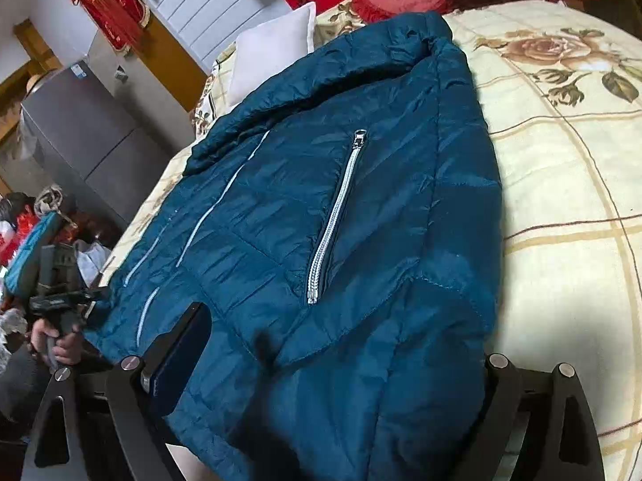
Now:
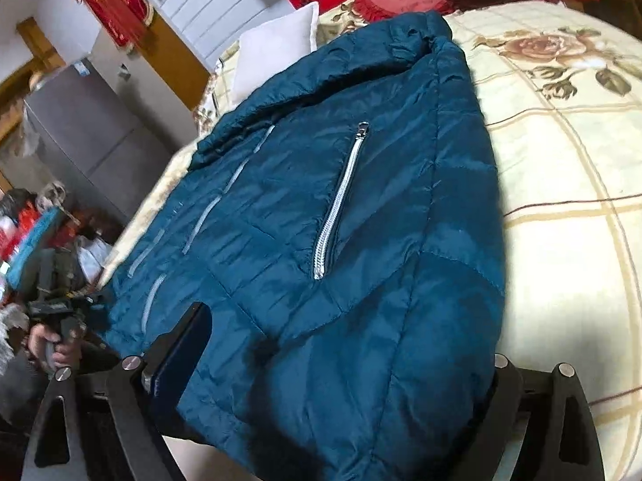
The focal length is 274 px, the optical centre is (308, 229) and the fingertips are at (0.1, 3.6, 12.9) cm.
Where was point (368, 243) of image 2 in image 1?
[361, 268]
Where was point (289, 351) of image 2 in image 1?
[280, 379]
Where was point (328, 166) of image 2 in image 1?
[324, 177]
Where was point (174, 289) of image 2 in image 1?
[167, 304]
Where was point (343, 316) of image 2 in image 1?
[332, 346]
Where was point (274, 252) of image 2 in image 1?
[267, 272]
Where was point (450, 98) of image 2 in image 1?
[451, 106]
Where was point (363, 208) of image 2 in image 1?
[359, 226]
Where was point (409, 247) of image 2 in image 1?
[402, 273]
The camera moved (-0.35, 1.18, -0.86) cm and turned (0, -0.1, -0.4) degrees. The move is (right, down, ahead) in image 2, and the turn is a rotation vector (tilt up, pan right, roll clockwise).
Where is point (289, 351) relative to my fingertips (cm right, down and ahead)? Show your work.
Match in image 1: (280, 379)
Lens distortion: too large to triangulate
Depth by eye ~ 11.1 cm
Right of the camera ~ -0.8 cm
Down from the camera ~ 5.4 cm
Offset = (right, down, depth) - fingertips = (-0.8, 5.4, 11.1) - (0.1, 3.6, 12.9) = (-0.9, 1.8, -1.8) cm
Would the fingertips close on that exact spot? maybe
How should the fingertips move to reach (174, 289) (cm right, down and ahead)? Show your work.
Match in image 1: (167, 304)
Lens distortion: too large to triangulate
Depth by eye ~ 21.3 cm
Right of the camera ~ -11.6 cm
Down from the camera ~ 5.2 cm
Offset = (right, down, depth) - fingertips = (-11.6, 5.2, 21.3) - (0.1, 3.6, 12.9) = (-11.7, 1.6, 8.4) cm
Would the fingertips close on that exact spot? no
